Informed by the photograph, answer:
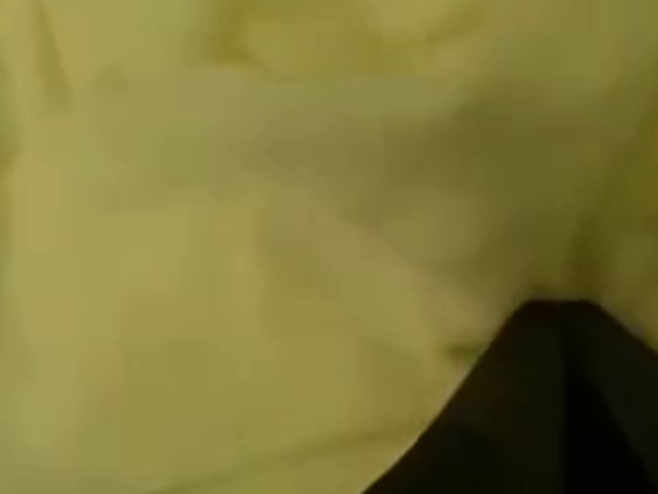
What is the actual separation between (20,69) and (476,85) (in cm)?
7.9

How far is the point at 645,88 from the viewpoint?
0.310 feet

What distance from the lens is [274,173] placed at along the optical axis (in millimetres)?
122

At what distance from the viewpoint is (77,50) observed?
0.453ft

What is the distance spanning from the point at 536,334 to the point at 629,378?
0.044 feet

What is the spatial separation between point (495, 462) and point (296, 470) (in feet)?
0.218

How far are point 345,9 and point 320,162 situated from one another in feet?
0.066

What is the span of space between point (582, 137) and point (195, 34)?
56mm

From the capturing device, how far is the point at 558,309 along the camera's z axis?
0.322 ft

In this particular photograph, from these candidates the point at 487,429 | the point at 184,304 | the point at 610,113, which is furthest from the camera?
the point at 184,304

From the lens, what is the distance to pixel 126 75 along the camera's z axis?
133mm

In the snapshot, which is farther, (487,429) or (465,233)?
(465,233)

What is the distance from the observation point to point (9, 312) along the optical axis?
153 mm

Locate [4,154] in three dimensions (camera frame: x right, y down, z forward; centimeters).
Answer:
(-5.1, -1.5, 15.2)

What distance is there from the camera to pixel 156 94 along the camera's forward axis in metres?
0.128

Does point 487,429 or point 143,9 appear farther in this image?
point 143,9

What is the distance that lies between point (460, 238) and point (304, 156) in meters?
0.024

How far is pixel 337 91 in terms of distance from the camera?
0.367 ft

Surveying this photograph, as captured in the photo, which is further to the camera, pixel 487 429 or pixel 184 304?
pixel 184 304

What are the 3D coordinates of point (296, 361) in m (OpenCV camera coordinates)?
(-0.004, 0.015, 0.125)

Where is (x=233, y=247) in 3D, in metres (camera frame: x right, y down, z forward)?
(-0.013, 0.000, 0.129)

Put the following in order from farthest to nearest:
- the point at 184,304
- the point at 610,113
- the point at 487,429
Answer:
1. the point at 184,304
2. the point at 610,113
3. the point at 487,429

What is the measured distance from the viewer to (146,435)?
0.458 ft
